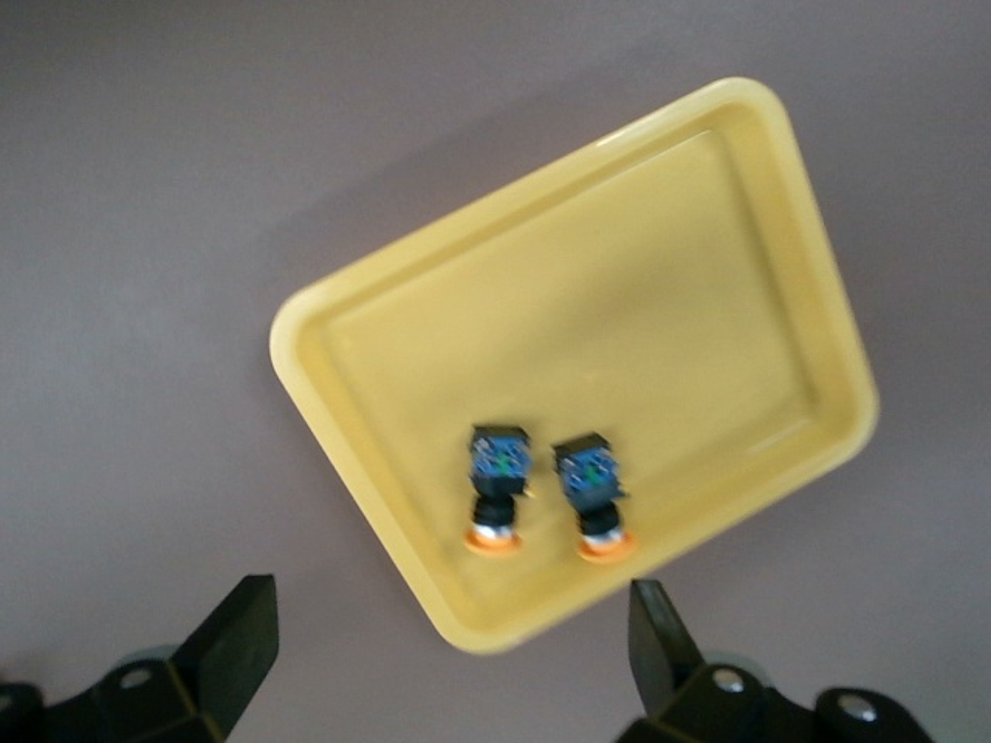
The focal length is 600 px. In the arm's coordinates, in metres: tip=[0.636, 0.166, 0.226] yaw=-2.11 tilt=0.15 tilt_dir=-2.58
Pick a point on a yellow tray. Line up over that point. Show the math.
Yellow tray: pixel (641, 294)
Spot straight below the gripper: (432, 403)
Gap right in the image ≈ 0.138 m
Gap up in the image ≈ 0.067 m
Image right, in the arm's axes = (cos(yaw), sin(yaw)) = (cos(-2.11), sin(-2.11)) = (-0.513, -0.858)
Image up, in the arm's axes = (-sin(yaw), cos(yaw)) = (0.858, -0.513)
Move = gap right × image right + gap up × image up = 0.138 × (-0.513, -0.858) + 0.067 × (0.858, -0.513) = (-0.013, -0.153) m
New position = tip + move = (0.636, 0.166) + (-0.013, -0.153) = (0.623, 0.013) m
Distance to move = √((-0.013)² + (-0.153)²) = 0.154 m
Lined up already (within 0.02 m)? 0.154 ≥ 0.02, so no
